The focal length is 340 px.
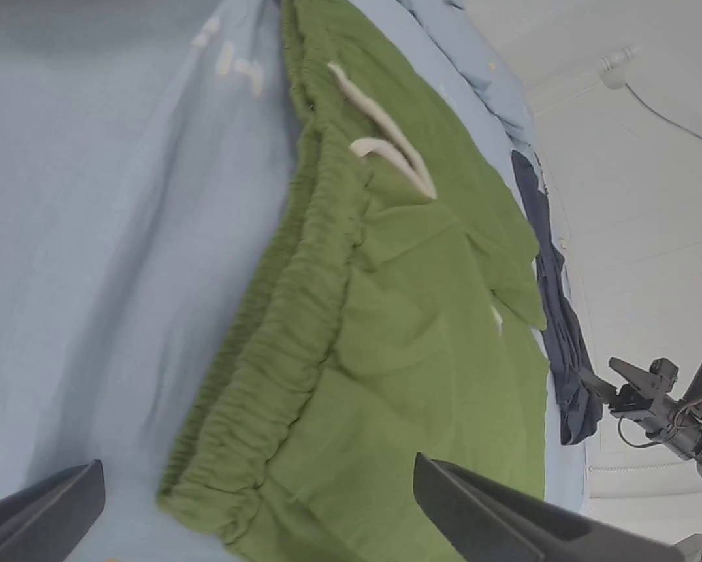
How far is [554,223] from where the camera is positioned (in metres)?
1.045

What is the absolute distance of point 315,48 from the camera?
0.177 m

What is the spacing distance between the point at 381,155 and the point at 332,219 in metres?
0.058

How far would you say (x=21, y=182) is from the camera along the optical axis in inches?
2.83

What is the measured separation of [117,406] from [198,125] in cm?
11.8

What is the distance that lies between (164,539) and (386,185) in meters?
0.167

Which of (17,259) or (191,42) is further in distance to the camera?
(191,42)

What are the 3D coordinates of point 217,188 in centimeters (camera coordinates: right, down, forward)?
(-5.4, -3.9, 13.0)

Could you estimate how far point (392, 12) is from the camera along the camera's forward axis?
1.513 feet

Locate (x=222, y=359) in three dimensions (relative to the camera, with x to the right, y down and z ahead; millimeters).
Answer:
(-42, 26, 105)

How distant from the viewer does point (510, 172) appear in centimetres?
67.0

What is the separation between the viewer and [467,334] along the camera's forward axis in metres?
0.187

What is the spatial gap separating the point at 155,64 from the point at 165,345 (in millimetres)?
124

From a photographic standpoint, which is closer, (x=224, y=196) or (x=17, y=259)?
(x=17, y=259)

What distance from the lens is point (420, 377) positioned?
13.7cm

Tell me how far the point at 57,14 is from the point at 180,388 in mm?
169

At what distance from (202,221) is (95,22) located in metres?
0.110

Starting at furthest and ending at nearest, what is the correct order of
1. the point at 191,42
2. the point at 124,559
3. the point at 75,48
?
1. the point at 191,42
2. the point at 75,48
3. the point at 124,559

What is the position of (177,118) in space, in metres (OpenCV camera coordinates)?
(-0.069, -0.070, 0.122)

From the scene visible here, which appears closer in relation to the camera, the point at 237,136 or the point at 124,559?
the point at 124,559

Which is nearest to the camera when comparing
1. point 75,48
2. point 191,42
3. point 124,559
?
point 124,559

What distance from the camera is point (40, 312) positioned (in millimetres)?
70

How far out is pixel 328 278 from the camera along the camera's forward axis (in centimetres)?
11.9
